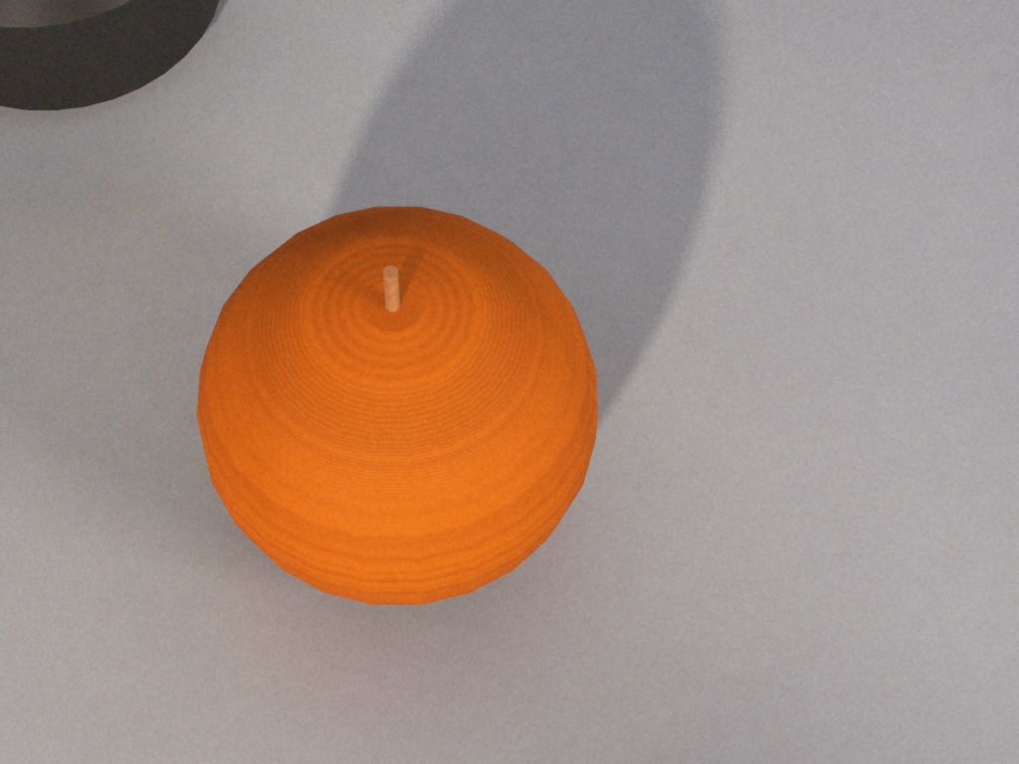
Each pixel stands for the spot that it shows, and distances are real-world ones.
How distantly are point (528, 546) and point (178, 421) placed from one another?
8.6 centimetres

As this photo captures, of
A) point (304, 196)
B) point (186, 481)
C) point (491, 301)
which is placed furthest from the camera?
point (304, 196)

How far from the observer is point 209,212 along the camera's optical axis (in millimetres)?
467

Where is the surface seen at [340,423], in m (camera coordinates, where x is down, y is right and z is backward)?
(0.007, -0.028, -0.371)

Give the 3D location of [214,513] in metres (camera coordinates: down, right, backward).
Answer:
(0.025, -0.056, -0.431)

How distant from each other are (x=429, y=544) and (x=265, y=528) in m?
0.029

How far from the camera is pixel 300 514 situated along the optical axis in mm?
378

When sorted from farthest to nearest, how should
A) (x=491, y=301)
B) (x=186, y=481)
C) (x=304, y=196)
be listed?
(x=304, y=196) → (x=186, y=481) → (x=491, y=301)

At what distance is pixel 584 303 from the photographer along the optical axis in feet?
1.496

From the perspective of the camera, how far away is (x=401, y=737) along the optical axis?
0.408 meters

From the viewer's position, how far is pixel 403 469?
0.371 metres

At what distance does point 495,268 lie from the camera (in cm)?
38.7

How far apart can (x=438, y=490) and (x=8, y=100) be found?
6.18 inches

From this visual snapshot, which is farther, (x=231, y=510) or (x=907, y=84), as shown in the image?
(x=907, y=84)

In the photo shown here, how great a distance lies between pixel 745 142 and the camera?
477 mm

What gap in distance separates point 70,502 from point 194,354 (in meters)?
0.040

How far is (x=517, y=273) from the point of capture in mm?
389

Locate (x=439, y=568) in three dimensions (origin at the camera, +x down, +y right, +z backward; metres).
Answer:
(0.032, -0.012, -0.384)

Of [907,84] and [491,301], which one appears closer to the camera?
[491,301]

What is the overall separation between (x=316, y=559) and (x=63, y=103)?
0.459 feet

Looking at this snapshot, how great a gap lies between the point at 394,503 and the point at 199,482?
0.073m

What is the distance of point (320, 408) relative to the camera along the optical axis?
1.221ft

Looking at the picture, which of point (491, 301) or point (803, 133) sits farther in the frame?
point (803, 133)
